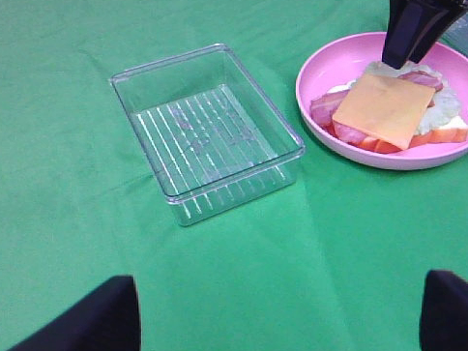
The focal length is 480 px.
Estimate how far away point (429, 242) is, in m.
0.422
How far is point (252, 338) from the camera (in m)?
0.366
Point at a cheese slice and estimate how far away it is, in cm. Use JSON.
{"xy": [384, 107], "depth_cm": 49.3}
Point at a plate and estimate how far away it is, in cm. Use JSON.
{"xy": [341, 61], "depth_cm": 57.4}
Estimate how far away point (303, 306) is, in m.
0.383
